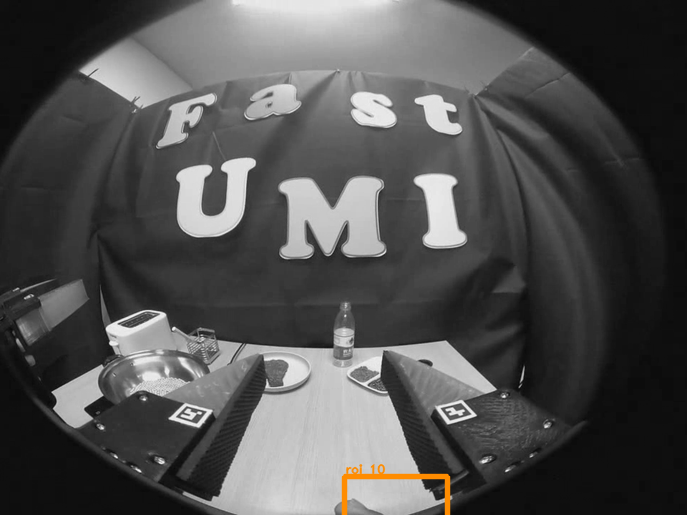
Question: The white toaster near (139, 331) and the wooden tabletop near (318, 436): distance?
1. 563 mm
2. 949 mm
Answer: 1

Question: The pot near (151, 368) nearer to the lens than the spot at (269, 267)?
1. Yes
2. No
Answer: 1

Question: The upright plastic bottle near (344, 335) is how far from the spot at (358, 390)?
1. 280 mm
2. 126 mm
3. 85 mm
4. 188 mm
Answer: 4

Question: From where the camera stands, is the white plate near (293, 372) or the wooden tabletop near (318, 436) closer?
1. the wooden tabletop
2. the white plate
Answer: 1

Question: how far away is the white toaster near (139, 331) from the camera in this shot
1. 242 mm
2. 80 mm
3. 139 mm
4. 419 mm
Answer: 4

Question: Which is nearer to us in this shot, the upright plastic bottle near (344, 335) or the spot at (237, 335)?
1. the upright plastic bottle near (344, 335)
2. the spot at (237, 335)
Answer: 1

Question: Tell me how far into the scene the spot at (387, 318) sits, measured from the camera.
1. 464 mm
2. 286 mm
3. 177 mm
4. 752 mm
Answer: 4

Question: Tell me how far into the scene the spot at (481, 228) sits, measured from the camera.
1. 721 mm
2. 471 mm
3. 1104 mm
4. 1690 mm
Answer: 1

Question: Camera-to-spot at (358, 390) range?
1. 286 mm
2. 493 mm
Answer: 2

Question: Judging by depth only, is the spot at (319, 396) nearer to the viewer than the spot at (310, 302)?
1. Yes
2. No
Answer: 1

